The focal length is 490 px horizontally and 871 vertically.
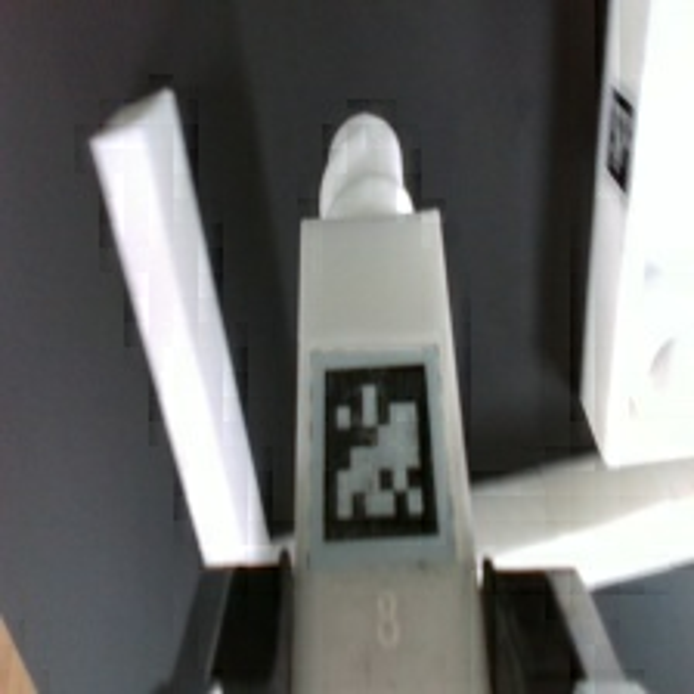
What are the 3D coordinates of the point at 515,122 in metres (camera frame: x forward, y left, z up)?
(0.209, -0.070, 0.053)

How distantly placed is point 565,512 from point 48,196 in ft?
0.813

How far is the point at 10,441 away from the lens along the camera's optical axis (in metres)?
0.252

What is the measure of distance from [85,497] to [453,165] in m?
0.214

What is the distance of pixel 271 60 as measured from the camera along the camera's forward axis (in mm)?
200

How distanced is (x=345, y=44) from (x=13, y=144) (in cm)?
14.3

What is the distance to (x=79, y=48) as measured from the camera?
197mm

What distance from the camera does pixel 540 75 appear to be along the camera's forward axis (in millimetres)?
203

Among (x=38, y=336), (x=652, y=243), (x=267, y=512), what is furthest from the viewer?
(x=267, y=512)

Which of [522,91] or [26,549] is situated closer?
[522,91]

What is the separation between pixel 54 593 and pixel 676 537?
0.332 meters

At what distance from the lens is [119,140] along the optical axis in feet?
0.611

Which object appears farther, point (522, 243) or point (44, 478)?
point (44, 478)

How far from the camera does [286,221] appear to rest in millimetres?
222

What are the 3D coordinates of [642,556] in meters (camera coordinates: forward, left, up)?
(0.236, -0.140, -0.058)

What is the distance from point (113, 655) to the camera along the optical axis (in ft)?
0.985

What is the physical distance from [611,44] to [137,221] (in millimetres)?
192

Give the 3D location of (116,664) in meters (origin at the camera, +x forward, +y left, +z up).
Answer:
(0.303, 0.145, -0.112)

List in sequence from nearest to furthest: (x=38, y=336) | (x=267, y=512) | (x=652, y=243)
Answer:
1. (x=652, y=243)
2. (x=38, y=336)
3. (x=267, y=512)

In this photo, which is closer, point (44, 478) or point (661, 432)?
point (661, 432)

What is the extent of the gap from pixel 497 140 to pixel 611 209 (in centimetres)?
5.0

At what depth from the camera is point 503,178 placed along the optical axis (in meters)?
0.217

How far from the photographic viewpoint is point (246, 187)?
21.7 centimetres
